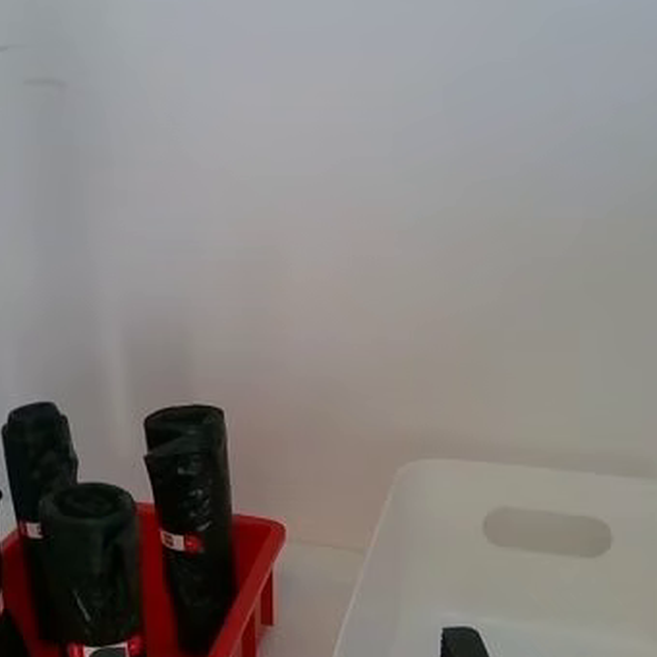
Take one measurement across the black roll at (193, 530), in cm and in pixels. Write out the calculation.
Physical span ≈ 4.1 cm
Endpoints: (161, 533), (230, 527)
Apparent span = √((230 − 161)² + (533 − 527)²) = 69 px
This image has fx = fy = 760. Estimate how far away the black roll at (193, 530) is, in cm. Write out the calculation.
Distance = focal length × physical span / apparent span = 760 × 4.1 / 69 = 45.2 cm
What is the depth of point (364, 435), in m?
0.578
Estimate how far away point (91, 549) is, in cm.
33.5
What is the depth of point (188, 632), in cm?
47.5
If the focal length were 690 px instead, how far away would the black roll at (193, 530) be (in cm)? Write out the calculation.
Distance = focal length × physical span / apparent span = 690 × 4.1 / 69 = 41.0 cm
